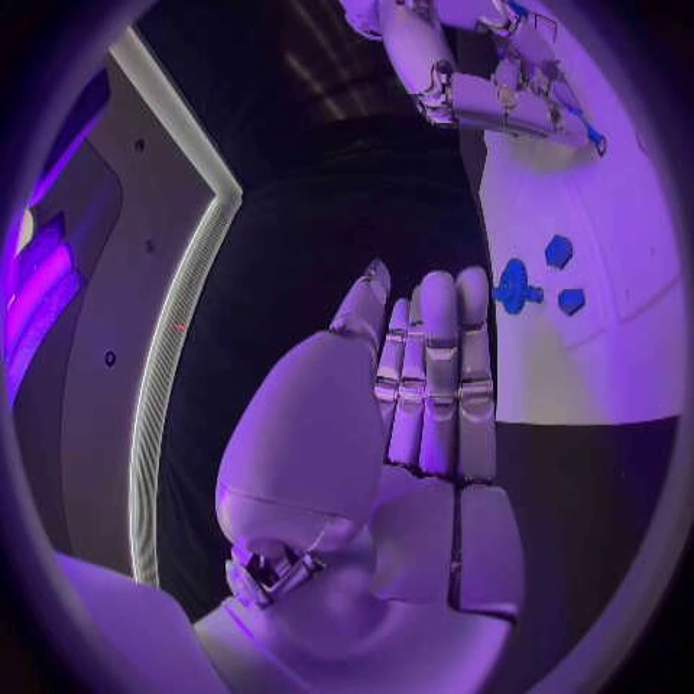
Report the depth value at the surface at x=396, y=204. Measure in centimeters. No need to be exact.
Answer: approximately 82 cm
Please tell me the depth of the surface at x=247, y=281 as seen from the camera. Measure in centimeters. No need to be exact.
Answer: approximately 106 cm
Do you think the surface at x=367, y=139 or the surface at x=502, y=181 is closer to the camera?
Answer: the surface at x=502, y=181
Identify whichever of the surface at x=409, y=136 and the surface at x=247, y=252 lies farther from the camera.
Answer: the surface at x=247, y=252
From this vantage point, how far off is the surface at x=195, y=350 in centimeters? No need to be exact.
Answer: approximately 113 cm
